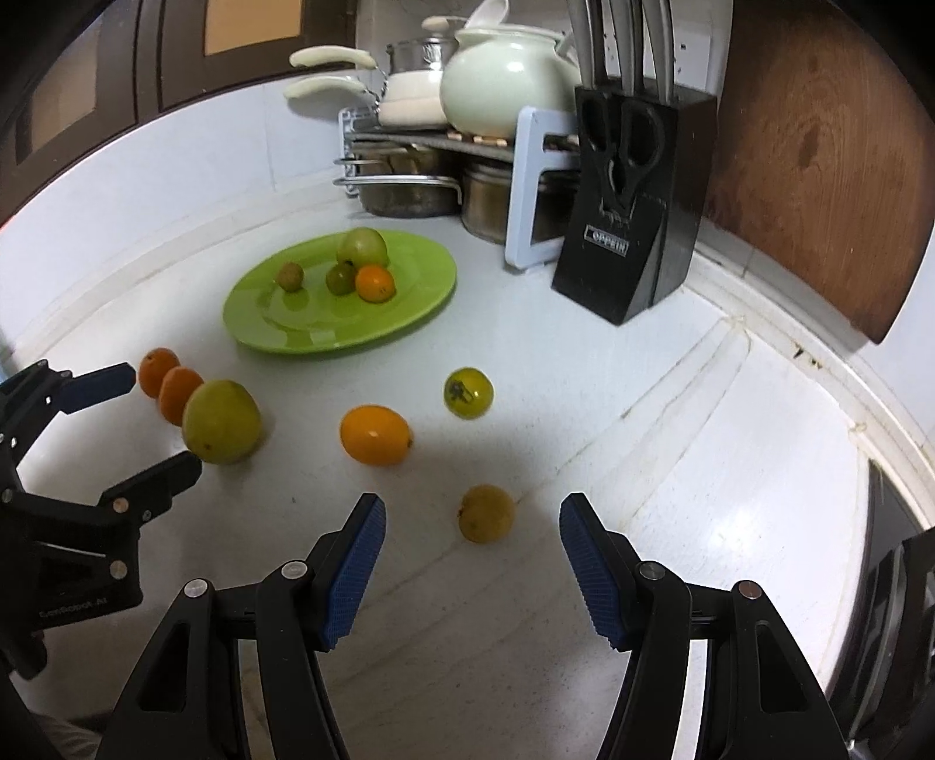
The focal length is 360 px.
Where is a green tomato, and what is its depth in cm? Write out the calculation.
Pixel: (468, 392)
Endpoints: (449, 375), (486, 412)
Span in pixels = sqrt((486 - 449)^2 + (412 - 375)^2) = 52 px
Physical span ≈ 3.0 cm
Depth = focal length * physical span / span in pixels = 360 * 3.0 / 52 = 20.8 cm
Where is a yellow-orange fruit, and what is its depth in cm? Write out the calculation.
Pixel: (376, 436)
Endpoints: (339, 429), (412, 442)
Span in pixels = sqrt((412 - 339)^2 + (442 - 429)^2) = 74 px
Physical span ≈ 3.9 cm
Depth = focal length * physical span / span in pixels = 360 * 3.9 / 74 = 19.0 cm
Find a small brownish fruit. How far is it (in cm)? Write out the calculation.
Pixel: (485, 514)
Endpoints: (460, 506), (513, 523)
Span in pixels = sqrt((513 - 460)^2 + (523 - 506)^2) = 56 px
Physical span ≈ 2.5 cm
Depth = focal length * physical span / span in pixels = 360 * 2.5 / 56 = 16.1 cm
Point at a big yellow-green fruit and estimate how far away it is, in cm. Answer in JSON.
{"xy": [220, 421], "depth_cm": 15.8}
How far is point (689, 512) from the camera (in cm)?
18.0
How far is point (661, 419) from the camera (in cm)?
22.8
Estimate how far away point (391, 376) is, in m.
0.24
